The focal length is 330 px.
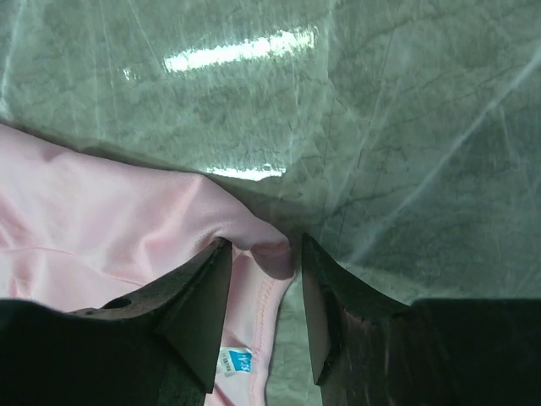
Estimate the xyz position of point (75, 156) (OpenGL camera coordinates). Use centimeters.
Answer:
(-11.1, 2.5, -18.2)

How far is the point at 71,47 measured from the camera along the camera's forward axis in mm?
157

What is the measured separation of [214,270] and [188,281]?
1.7cm

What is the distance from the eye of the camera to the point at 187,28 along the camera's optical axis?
0.425 ft

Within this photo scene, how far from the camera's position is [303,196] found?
0.142m

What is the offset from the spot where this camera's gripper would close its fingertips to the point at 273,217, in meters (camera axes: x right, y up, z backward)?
(0.004, 0.011, -0.003)

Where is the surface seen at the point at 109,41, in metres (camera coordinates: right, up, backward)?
(-0.075, 0.071, -0.147)

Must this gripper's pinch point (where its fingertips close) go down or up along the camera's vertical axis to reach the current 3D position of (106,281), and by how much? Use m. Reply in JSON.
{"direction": "down", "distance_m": 0.035}

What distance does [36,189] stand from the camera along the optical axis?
0.204m

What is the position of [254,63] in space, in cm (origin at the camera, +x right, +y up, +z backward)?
(-0.8, 5.2, -12.5)

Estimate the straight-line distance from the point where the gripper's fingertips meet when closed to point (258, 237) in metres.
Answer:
0.006

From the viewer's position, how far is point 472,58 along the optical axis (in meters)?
0.097

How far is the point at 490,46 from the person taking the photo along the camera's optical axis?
9.5 cm

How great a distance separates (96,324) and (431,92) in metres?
0.108

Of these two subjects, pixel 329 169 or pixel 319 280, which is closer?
pixel 319 280

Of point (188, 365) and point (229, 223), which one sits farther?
point (229, 223)

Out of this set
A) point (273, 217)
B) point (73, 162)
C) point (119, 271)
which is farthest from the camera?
point (119, 271)

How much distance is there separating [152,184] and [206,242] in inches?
1.58

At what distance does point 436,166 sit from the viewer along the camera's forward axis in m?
0.115

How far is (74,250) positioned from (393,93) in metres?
0.215

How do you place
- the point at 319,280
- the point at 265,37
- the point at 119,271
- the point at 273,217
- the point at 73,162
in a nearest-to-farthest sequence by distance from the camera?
the point at 319,280 < the point at 265,37 < the point at 273,217 < the point at 73,162 < the point at 119,271

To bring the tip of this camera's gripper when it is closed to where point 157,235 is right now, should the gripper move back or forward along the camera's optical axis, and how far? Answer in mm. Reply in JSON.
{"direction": "forward", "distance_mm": 32}

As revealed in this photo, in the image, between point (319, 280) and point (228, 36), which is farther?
point (228, 36)

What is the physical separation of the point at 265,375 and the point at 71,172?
0.165m

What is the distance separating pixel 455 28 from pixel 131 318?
0.366 ft

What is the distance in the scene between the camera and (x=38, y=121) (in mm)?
191

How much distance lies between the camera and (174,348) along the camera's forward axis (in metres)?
0.070
